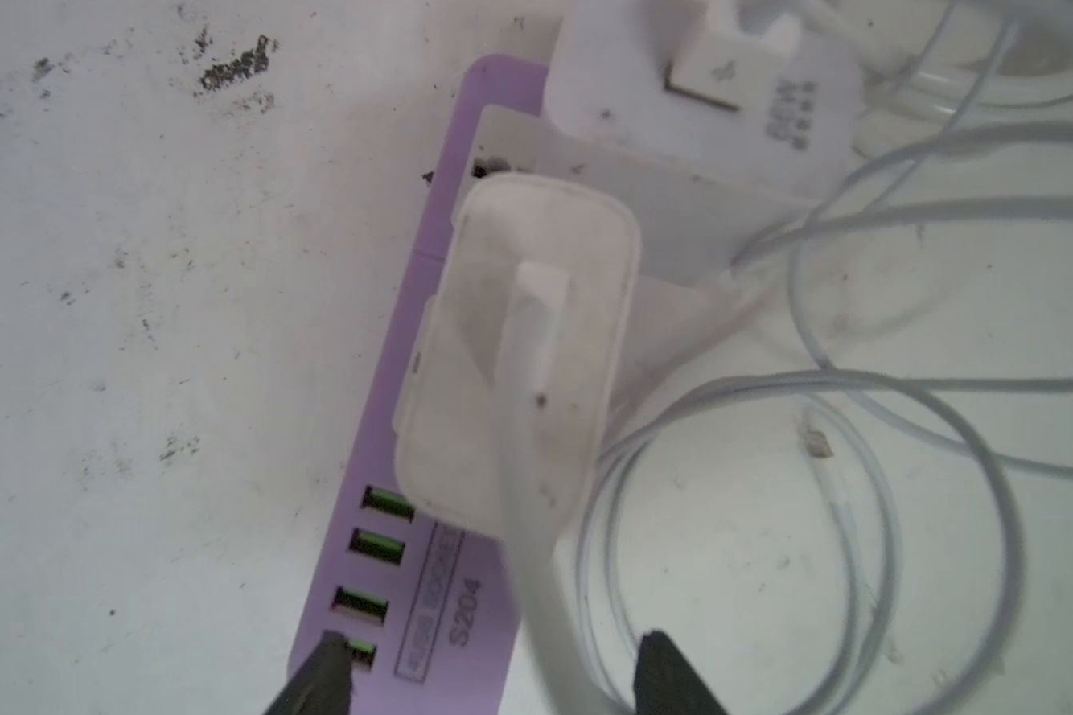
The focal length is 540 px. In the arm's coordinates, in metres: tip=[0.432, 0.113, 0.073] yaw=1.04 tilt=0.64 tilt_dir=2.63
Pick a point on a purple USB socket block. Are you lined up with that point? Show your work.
Purple USB socket block: at (444, 637)
Spot straight below the gripper: (494, 605)
Error right in the picture ≈ -0.012 m
Error up in the picture ≈ -0.007 m
Picture right, in the arm's axes = (cos(yaw), sin(yaw)) = (cos(1.04), sin(1.04)) = (0.506, 0.862)
Picture up, in the arm's axes = (-sin(yaw), cos(yaw)) = (-0.862, 0.506)
Move = error right * picture right + error up * picture up = -0.012 * (0.506, 0.862) + (-0.007) * (-0.862, 0.506) = (0.000, -0.014) m
Goal = tip + move = (0.432, 0.113) + (0.000, -0.014) = (0.432, 0.099) m
Distance to move = sqrt(0.000^2 + (-0.014)^2) = 0.014 m
Lined up (within 0.02 m)? 0.014 < 0.02, so yes
